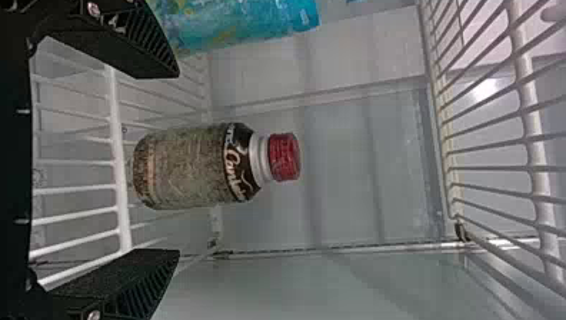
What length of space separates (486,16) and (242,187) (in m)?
0.327

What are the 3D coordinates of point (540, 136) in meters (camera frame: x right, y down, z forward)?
(0.141, -0.013, 0.163)

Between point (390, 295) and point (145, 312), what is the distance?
16.2cm

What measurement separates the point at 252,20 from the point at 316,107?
0.183 metres

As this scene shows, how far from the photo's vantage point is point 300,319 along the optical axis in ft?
0.636

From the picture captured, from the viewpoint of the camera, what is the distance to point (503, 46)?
1.087 feet

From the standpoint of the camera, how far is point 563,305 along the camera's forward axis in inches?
6.89

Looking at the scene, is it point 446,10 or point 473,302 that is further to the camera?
point 446,10

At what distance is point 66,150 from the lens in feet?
1.517

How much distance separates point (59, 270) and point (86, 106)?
0.760 feet

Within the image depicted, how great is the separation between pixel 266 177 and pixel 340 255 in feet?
0.517

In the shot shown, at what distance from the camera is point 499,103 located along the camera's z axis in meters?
0.351

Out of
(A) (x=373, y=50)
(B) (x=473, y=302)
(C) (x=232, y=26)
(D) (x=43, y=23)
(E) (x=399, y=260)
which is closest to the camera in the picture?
(D) (x=43, y=23)

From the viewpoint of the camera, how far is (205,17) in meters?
0.238

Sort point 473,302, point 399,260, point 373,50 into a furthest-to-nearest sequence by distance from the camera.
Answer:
point 373,50
point 399,260
point 473,302

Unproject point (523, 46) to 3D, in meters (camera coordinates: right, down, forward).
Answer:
(0.138, -0.065, 0.173)

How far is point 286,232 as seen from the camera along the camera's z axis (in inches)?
15.92

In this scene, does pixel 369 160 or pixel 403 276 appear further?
pixel 369 160

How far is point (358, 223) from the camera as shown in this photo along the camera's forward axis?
384 mm

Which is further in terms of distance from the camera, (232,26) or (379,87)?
(379,87)

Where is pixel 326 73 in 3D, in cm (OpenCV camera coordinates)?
(5.4, -10.7, 38.1)

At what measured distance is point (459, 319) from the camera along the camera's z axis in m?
0.170

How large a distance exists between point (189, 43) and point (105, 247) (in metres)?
0.338
